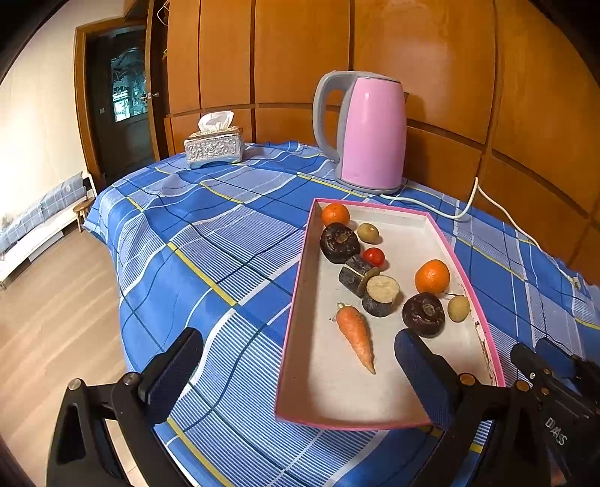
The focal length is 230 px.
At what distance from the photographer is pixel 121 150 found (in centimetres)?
271.2

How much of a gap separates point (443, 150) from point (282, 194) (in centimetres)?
41.4

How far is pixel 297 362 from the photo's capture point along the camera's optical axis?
0.560 ft

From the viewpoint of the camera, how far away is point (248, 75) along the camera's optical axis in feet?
2.04

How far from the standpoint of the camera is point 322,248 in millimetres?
269

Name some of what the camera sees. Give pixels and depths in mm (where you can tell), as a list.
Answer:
- blue checked tablecloth (210,232): 324 mm
- cherry tomato (374,256)
- silver tissue box (213,146): 567 mm
- pink-rimmed white tray (296,299): 194 mm
- pink kettle (371,131): 355 mm
- carrot (356,337): 177 mm

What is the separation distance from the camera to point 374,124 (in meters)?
0.35

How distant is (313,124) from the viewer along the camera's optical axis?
0.38m

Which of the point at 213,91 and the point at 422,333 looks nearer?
the point at 422,333

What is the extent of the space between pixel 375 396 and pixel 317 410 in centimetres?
4.7

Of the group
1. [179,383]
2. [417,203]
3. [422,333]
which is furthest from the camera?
[417,203]

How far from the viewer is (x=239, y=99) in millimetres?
714

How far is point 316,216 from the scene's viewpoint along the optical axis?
1.061ft

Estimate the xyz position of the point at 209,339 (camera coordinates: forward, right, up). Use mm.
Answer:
(206, -88, -78)

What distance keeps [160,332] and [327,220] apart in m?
0.26

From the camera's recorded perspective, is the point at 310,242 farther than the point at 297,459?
Yes

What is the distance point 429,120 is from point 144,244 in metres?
0.66

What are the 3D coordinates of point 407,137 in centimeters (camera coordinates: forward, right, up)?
(47.7, 27.9, 31.4)
